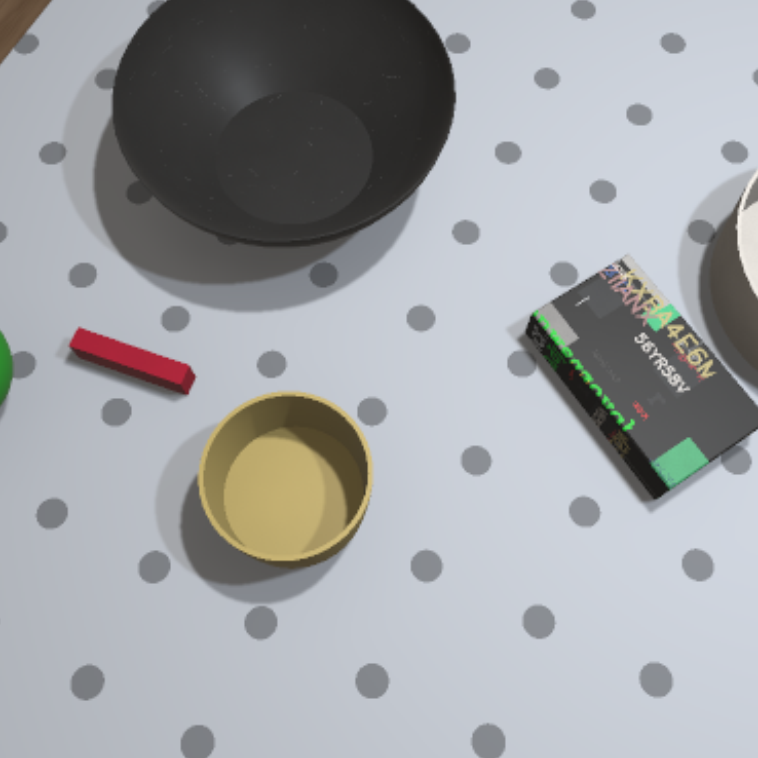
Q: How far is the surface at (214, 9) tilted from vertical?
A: around 29 degrees
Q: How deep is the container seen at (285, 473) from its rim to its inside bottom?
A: around 3.9 cm
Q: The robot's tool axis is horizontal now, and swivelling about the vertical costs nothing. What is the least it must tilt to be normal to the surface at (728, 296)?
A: around 5 degrees
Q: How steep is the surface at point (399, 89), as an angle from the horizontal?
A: around 48 degrees
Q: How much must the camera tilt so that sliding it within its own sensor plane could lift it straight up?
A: around 69 degrees
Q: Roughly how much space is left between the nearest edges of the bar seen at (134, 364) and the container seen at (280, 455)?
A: around 4.0 cm
